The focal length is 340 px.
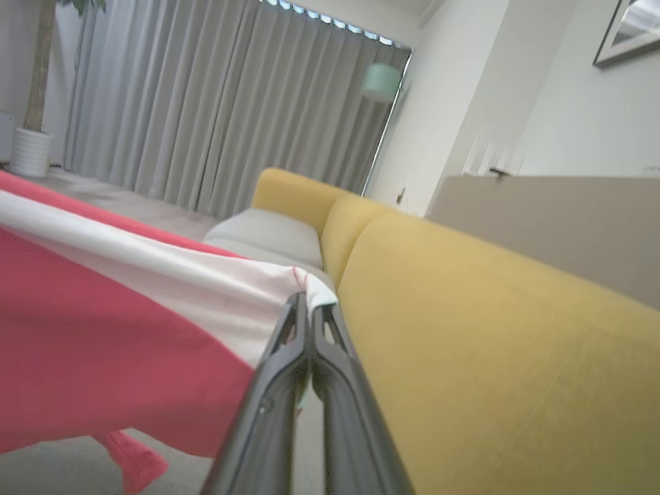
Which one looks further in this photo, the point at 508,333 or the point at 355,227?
the point at 355,227

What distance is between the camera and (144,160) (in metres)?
3.239

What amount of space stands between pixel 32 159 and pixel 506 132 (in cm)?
320.4

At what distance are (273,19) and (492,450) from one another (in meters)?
3.655

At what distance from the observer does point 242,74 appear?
3190mm

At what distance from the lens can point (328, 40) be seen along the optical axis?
3.210 m

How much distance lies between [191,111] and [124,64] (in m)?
0.721

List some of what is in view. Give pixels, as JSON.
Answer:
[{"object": "sleeve", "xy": [137, 460]}, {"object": "garment", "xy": [38, 330]}]

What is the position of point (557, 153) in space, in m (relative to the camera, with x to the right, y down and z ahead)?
(0.834, -0.343, 1.317)

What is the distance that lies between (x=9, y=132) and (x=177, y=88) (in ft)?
4.700

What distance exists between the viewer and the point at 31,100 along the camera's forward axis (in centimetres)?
245.8

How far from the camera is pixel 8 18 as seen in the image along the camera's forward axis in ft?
7.383

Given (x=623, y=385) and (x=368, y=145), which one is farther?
(x=368, y=145)

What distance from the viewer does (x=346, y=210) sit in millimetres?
1902

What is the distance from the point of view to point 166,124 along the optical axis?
3206mm

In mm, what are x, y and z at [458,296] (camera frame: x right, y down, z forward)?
(196, 77, 531)

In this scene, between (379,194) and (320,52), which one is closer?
(379,194)

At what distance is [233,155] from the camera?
330.5 centimetres
